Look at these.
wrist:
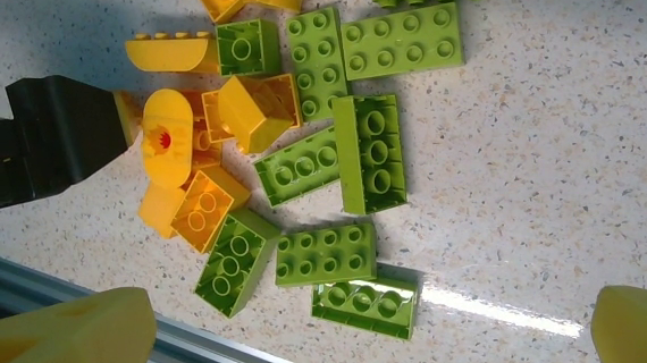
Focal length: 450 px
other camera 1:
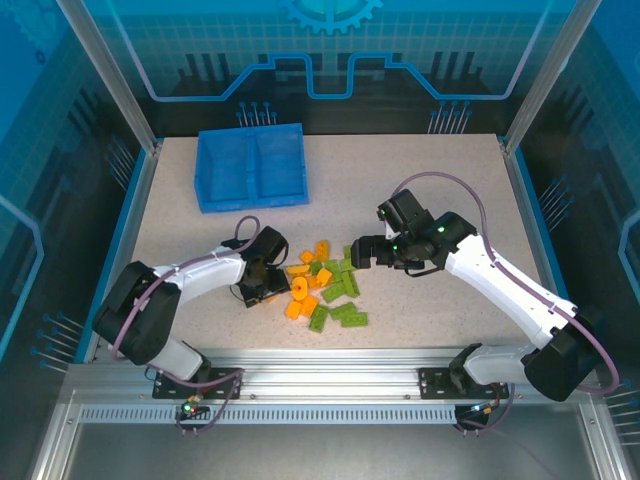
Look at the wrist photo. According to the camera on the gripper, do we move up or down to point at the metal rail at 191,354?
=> down
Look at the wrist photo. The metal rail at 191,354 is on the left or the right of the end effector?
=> left
